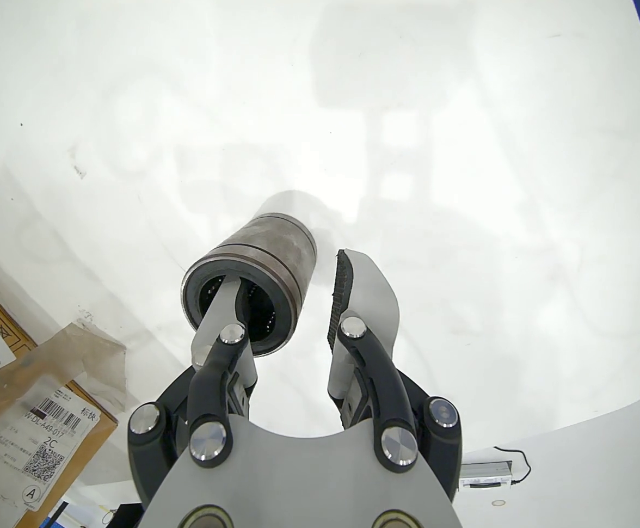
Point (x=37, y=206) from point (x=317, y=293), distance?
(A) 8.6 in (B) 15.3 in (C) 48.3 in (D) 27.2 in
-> A
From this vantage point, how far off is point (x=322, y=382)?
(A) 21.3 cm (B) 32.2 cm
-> A
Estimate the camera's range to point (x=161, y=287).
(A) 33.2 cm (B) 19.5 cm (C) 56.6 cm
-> B
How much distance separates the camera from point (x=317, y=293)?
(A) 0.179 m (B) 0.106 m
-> A
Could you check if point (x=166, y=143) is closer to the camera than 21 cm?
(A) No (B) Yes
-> B
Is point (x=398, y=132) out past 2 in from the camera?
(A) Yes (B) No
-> A
